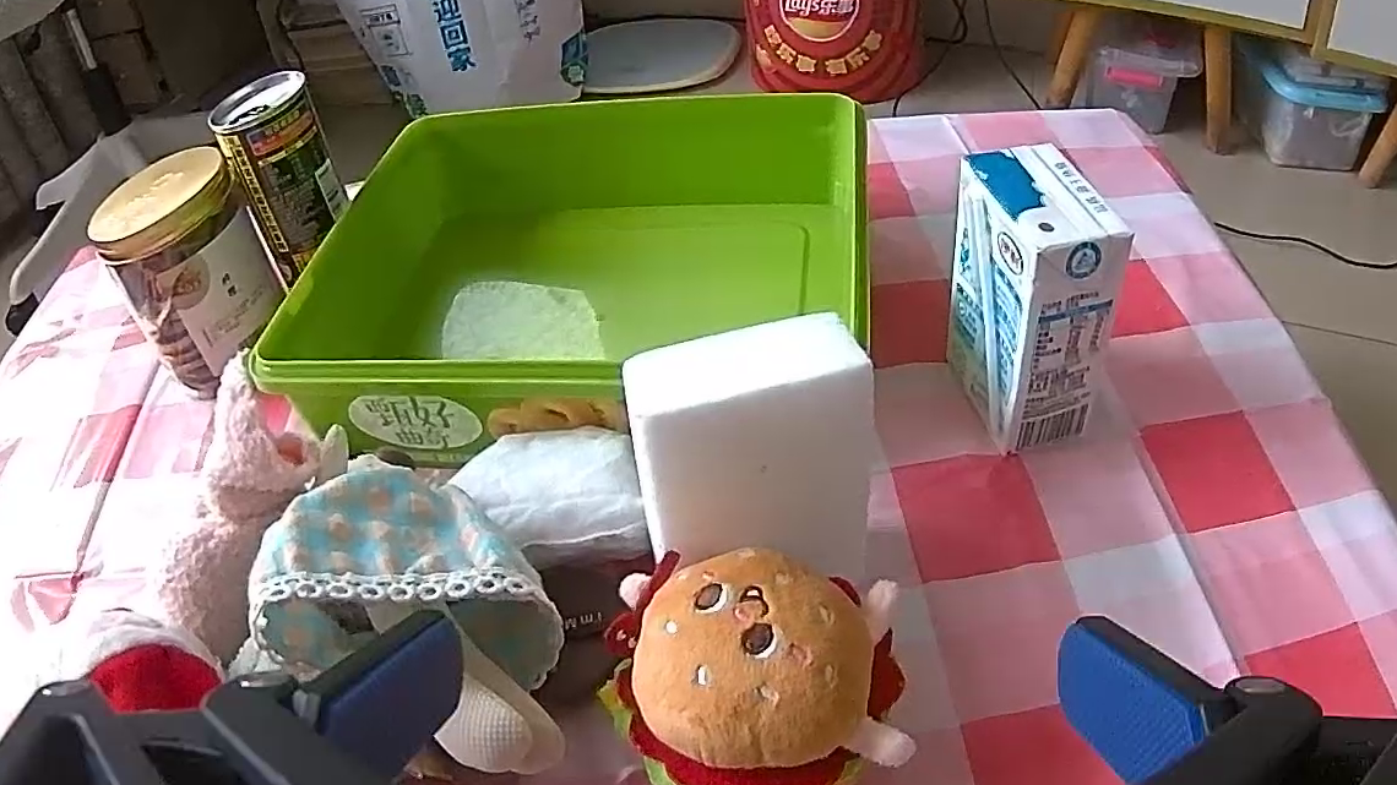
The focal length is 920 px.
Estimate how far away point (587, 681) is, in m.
0.300
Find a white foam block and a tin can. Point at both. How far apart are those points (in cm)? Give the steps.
White foam block: at (753, 443), depth ≈ 26.1 cm
Tin can: at (275, 162), depth ≈ 38.2 cm
Gap in the image plane ≈ 26.3 cm
Depth gap = 38.2 - 26.1 = 12.1 cm
Straight-line distance = sqrt(gap in the image plane^2 + depth gap^2) = sqrt(26.3^2 + 12.1^2) = 28.9 cm
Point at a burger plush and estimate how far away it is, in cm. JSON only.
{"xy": [753, 686], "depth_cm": 22.1}
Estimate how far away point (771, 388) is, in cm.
25.5
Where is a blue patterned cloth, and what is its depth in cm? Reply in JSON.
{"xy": [384, 540], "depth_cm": 25.1}
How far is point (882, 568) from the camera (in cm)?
32.7
